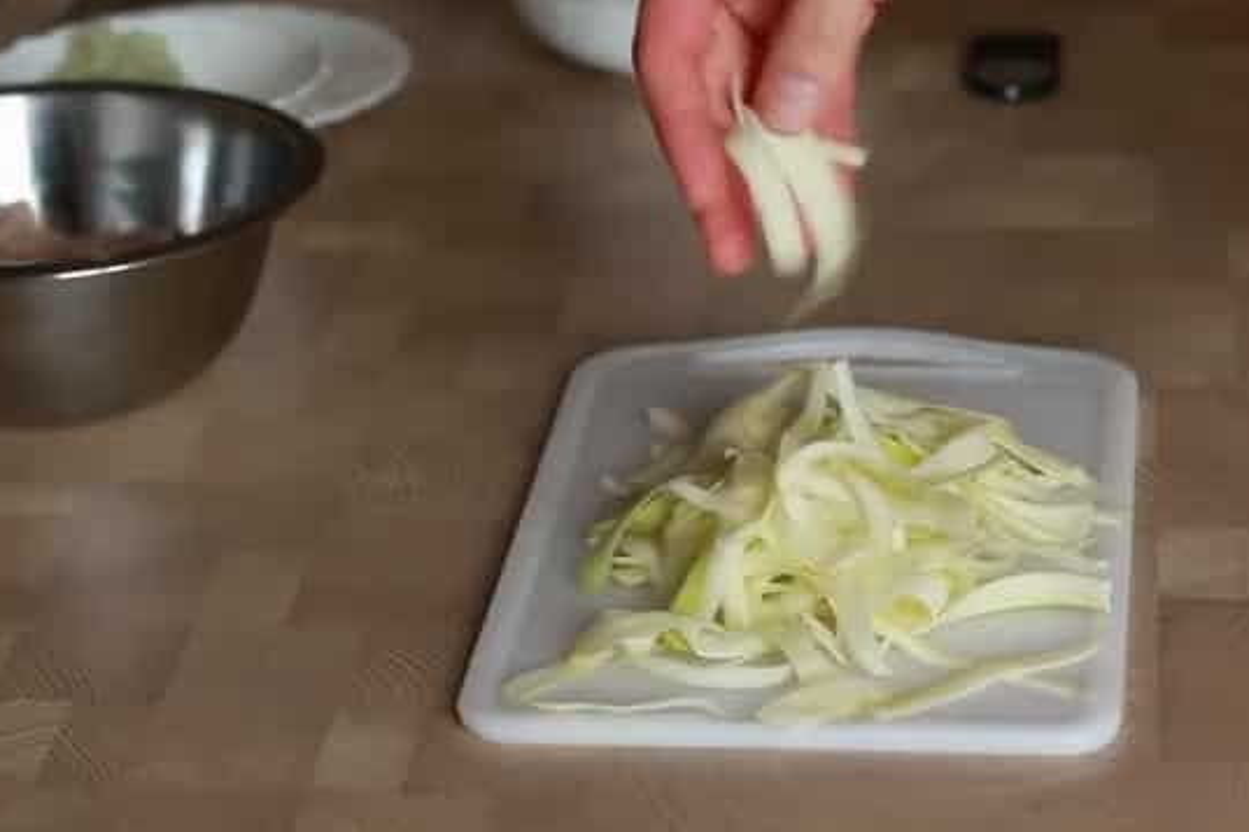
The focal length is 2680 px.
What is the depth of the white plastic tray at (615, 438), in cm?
117.7
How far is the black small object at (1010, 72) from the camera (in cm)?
164.5
